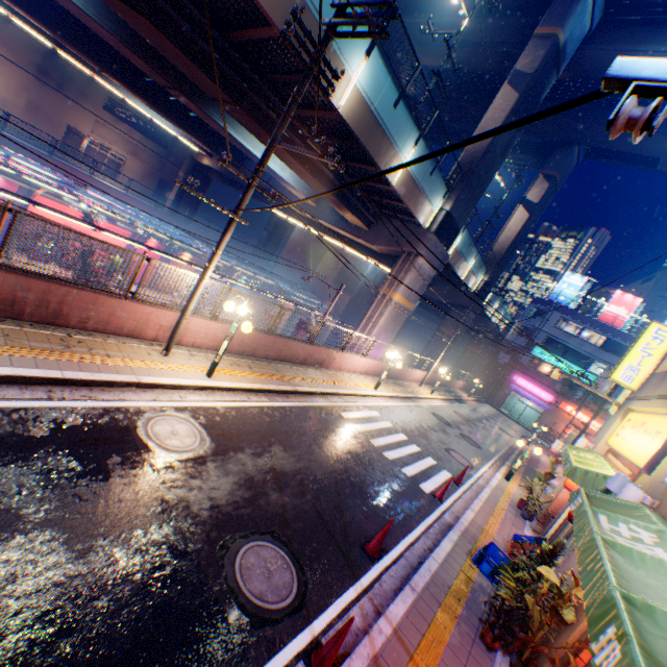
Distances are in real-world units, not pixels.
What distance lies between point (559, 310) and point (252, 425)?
156 ft

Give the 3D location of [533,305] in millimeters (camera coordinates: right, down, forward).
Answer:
(28033, -3879, 46844)

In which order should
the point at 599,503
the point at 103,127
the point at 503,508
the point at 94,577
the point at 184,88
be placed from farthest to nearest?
the point at 103,127
the point at 184,88
the point at 503,508
the point at 599,503
the point at 94,577

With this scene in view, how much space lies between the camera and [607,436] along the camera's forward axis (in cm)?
1154

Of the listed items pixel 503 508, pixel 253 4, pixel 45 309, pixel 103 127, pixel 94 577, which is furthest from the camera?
pixel 103 127

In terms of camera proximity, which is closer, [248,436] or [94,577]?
[94,577]

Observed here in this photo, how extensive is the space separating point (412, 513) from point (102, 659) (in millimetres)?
7338

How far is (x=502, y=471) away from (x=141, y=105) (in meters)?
38.1

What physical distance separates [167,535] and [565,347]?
164 ft

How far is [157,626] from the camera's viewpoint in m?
3.77

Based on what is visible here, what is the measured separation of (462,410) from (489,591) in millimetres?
22829

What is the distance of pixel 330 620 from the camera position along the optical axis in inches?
195

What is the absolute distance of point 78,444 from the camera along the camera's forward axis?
17.5ft

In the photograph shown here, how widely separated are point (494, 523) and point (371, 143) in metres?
15.0

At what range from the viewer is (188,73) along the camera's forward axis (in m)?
12.7

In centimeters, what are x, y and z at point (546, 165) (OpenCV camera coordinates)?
(1948, -1539, 3048)

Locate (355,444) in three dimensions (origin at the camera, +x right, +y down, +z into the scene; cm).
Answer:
(74, 364, 1095)

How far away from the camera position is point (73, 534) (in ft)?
13.6

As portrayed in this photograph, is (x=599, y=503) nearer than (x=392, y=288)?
Yes

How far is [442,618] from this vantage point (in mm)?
5855

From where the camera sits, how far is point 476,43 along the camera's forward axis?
80.3ft

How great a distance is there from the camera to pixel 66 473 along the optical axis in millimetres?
4801

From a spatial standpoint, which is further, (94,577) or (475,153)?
(475,153)
